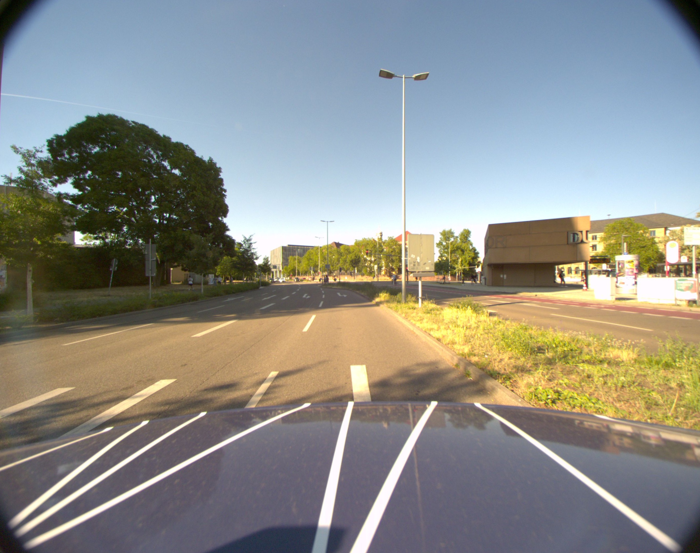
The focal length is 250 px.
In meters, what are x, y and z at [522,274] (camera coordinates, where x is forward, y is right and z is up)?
(30.79, 21.47, 0.64)

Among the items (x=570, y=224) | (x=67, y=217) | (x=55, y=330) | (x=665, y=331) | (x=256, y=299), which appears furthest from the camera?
(x=570, y=224)

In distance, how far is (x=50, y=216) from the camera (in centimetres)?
851

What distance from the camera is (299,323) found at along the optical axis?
8.94m

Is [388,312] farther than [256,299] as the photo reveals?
No

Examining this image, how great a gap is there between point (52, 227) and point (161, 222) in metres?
21.0

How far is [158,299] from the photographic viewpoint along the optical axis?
14.8 m

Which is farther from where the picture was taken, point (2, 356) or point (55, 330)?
point (55, 330)

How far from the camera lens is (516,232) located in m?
28.1

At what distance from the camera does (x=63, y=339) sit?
24.9 ft

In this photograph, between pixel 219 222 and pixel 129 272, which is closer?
pixel 219 222

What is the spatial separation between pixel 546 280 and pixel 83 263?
54.5 metres

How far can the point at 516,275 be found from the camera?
31111 millimetres

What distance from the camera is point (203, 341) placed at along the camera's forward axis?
6861 millimetres

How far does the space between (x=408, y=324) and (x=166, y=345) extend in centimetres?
676

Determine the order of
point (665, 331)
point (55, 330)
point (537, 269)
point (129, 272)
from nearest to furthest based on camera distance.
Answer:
point (665, 331)
point (55, 330)
point (537, 269)
point (129, 272)

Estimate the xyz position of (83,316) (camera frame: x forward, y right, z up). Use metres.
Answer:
(10.17, -11.07, -1.52)

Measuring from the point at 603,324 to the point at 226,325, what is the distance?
42.5 ft

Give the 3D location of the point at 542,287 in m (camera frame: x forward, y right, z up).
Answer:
(28.65, 22.26, -0.94)

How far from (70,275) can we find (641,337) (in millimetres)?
43594

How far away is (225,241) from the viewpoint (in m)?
32.4

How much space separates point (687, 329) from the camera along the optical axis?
282 inches

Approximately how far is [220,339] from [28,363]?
12.1 feet
